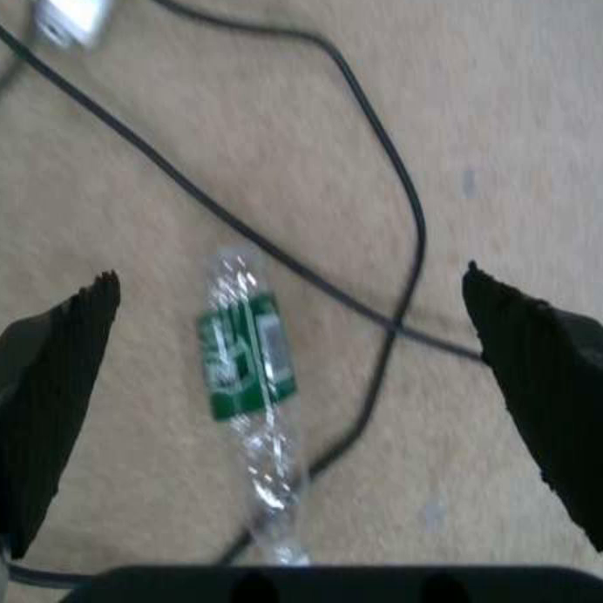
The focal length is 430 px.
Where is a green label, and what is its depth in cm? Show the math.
Location: (248, 373)
Opposite edges: (203, 367), (287, 345)
Size in pixels = √((287 - 203)² + (367 - 345)²) = 87 px
Real size ≈ 5.4 cm
Distance from the camera = focal length · real size / size in pixels = 430 · 5.4 / 87 = 26.7 cm
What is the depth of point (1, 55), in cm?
29.8
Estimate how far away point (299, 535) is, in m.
0.294
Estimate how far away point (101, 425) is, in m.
0.286
